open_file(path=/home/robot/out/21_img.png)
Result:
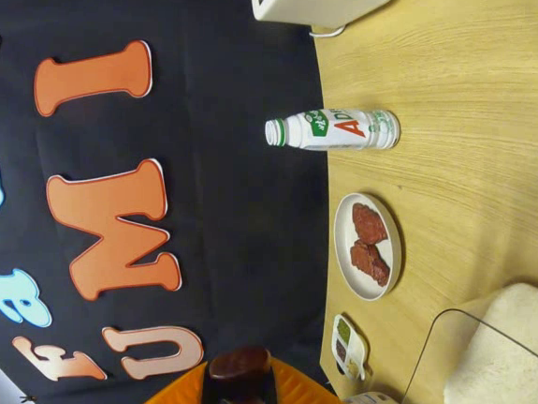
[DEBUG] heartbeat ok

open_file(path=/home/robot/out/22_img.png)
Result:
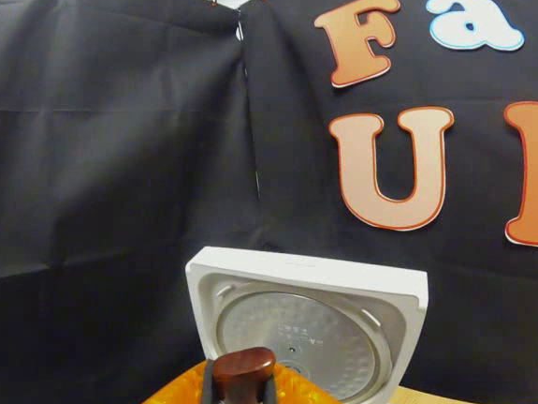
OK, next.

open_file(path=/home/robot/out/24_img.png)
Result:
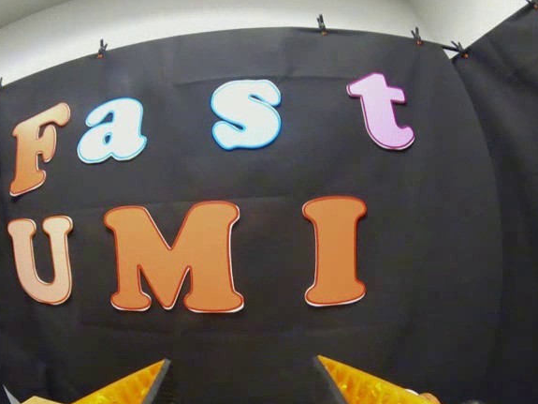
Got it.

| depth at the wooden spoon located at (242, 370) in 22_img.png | 4.3 inches |
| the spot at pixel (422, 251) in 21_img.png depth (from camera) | 15.4 inches |
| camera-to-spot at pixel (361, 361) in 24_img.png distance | 27.1 inches |
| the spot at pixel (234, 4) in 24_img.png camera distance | 41.7 inches |
